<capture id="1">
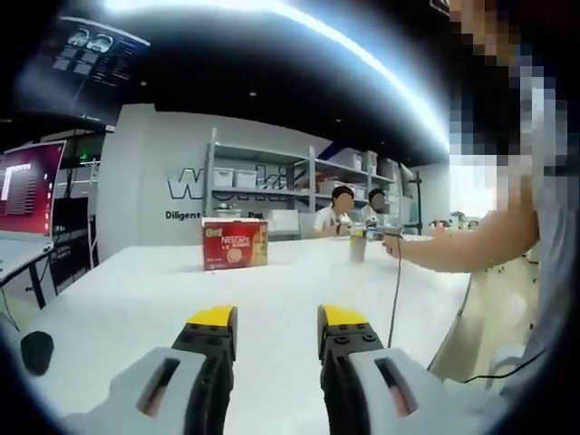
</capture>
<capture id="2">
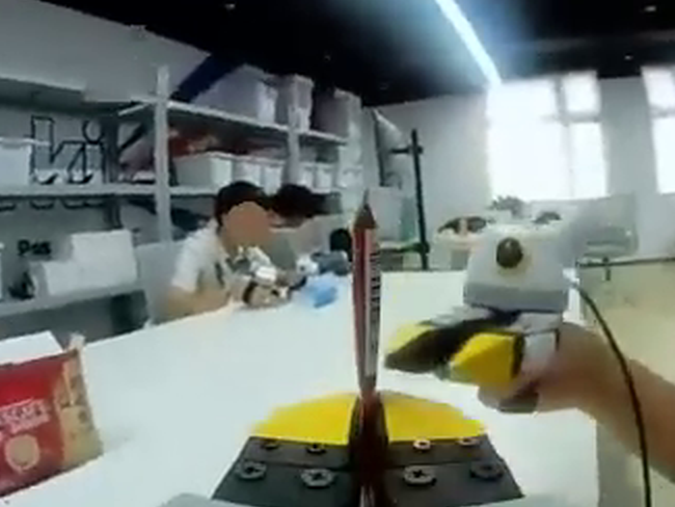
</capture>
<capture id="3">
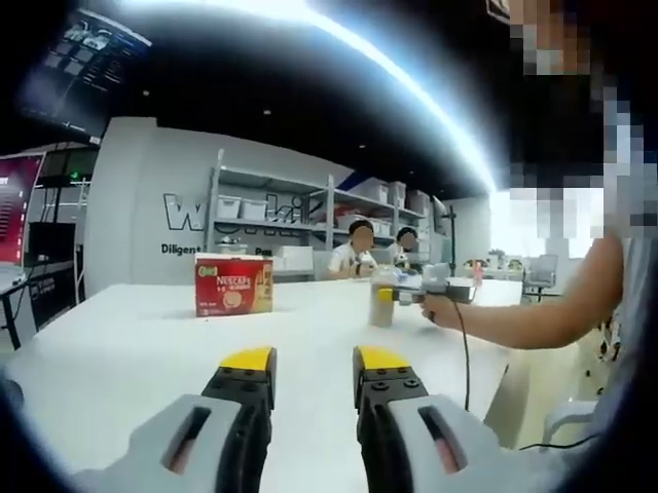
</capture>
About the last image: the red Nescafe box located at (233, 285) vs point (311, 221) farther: point (311, 221)
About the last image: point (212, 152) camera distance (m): 2.4
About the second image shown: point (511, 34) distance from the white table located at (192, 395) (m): 4.3
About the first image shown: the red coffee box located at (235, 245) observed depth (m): 0.7
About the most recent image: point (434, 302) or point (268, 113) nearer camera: point (434, 302)
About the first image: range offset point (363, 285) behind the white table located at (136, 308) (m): 0.2
